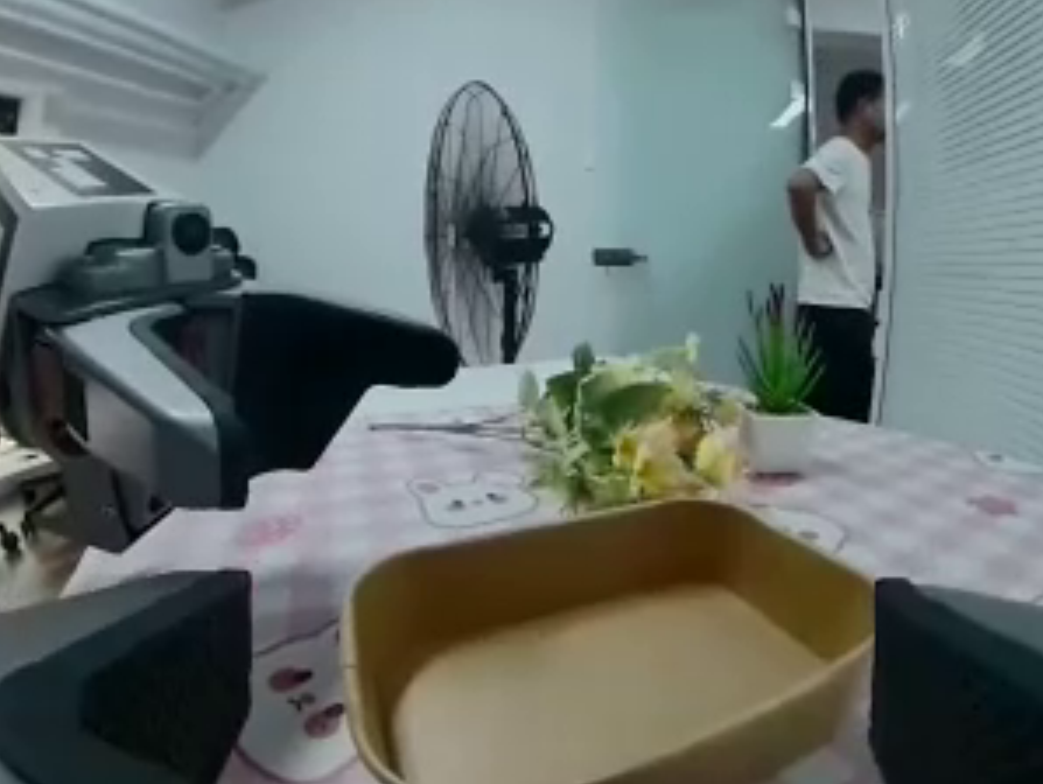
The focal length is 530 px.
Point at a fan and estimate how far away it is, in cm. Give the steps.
Location: (488, 232)
Endpoints: (425, 222), (551, 222)
Apparent span = 551 − 425 = 126 px
Real span ≈ 33.9 cm
Depth = focal length × real span ÷ apparent span = 530 × 33.9 ÷ 126 = 142.6 cm
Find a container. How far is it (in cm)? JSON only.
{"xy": [558, 691], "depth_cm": 16.9}
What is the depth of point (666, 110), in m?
2.228
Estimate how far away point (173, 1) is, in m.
2.308
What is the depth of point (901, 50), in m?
1.124
